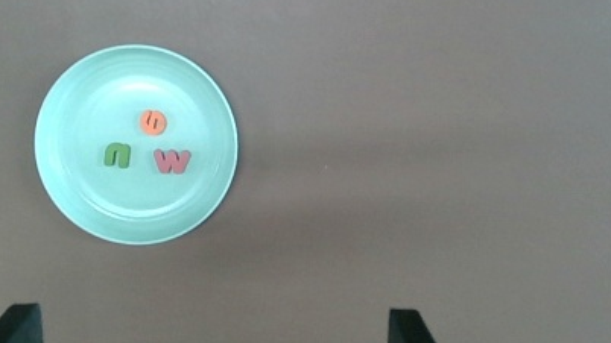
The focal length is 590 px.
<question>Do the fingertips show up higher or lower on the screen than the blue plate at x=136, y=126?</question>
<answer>Lower.</answer>
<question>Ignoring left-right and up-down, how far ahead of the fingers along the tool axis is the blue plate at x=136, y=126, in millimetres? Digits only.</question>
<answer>435</answer>
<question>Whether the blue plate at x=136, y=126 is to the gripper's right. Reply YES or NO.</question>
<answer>NO.</answer>
